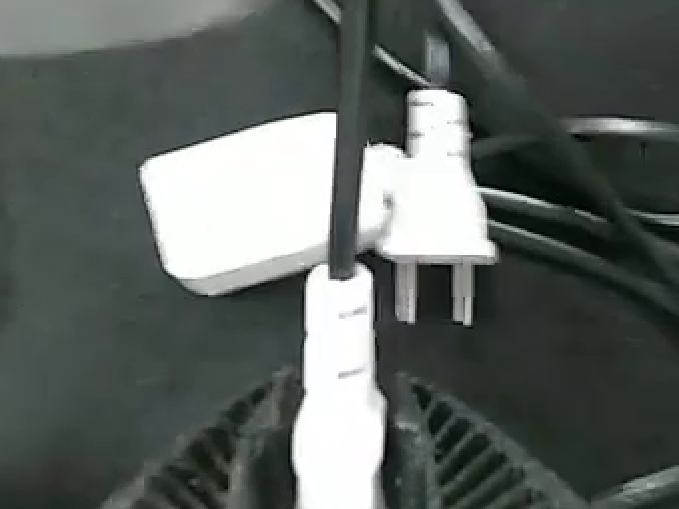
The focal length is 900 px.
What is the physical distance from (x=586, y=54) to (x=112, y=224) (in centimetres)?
12.3

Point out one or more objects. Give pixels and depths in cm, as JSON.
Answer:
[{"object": "white outlet block", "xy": [250, 228], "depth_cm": 20.1}, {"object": "white two-prong plug", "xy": [438, 218], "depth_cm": 19.7}]

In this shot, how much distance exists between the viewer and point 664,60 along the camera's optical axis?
21.5cm

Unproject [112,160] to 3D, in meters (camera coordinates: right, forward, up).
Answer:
(-0.057, 0.233, 0.024)

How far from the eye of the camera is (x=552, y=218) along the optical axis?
0.208 metres

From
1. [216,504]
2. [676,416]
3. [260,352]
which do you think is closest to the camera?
[216,504]

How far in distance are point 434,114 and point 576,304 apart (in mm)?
54

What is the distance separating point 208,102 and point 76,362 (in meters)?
0.072

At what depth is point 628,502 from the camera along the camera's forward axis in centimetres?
18.7

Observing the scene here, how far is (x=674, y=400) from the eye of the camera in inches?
7.62

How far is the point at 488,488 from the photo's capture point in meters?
0.104

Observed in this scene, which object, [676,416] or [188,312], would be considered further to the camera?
[188,312]

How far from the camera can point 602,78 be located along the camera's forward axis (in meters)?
0.216

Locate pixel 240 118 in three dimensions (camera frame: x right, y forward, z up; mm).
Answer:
(-25, 229, 34)

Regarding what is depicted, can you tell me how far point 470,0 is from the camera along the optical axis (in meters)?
0.227

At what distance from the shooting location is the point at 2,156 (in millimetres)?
239

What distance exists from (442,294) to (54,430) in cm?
9.7

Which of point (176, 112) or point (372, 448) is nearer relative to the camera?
point (372, 448)
